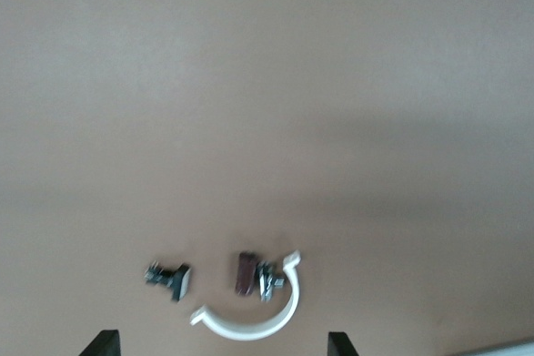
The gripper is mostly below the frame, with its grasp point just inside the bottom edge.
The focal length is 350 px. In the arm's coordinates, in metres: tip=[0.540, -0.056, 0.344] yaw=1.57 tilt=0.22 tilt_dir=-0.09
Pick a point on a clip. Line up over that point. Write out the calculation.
Clip: at (170, 279)
Spot straight below the gripper: (242, 185)
Error right in the image: about -0.112 m
Error up in the image: about -0.139 m
Image right, in the arm's axes = (cos(yaw), sin(yaw)) = (cos(1.57), sin(1.57)) = (0.001, 1.000)
Image up, in the arm's axes = (-sin(yaw), cos(yaw)) = (-1.000, 0.001)
Move = error right * image right + error up * image up = -0.112 * (0.001, 1.000) + (-0.139) * (-1.000, 0.001) = (0.139, -0.112) m
New position = tip + move = (0.540, -0.056) + (0.139, -0.112) = (0.679, -0.168) m
Distance to move = sqrt(0.139^2 + (-0.112)^2) = 0.179 m
Lined up already (within 0.02 m)? 0.179 >= 0.02, so no
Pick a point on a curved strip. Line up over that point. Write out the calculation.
Curved strip: at (265, 330)
Spot straight below the gripper: (242, 185)
Error right in the image: about 0.031 m
Error up in the image: about -0.236 m
Image right, in the arm's axes = (cos(yaw), sin(yaw)) = (cos(1.57), sin(1.57)) = (0.001, 1.000)
Image up, in the arm's axes = (-sin(yaw), cos(yaw)) = (-1.000, 0.001)
Move = error right * image right + error up * image up = 0.031 * (0.001, 1.000) + (-0.236) * (-1.000, 0.001) = (0.236, 0.031) m
New position = tip + move = (0.540, -0.056) + (0.236, 0.031) = (0.776, -0.025) m
Distance to move = sqrt(0.236^2 + 0.031^2) = 0.238 m
Lined up already (within 0.02 m)? 0.238 >= 0.02, so no
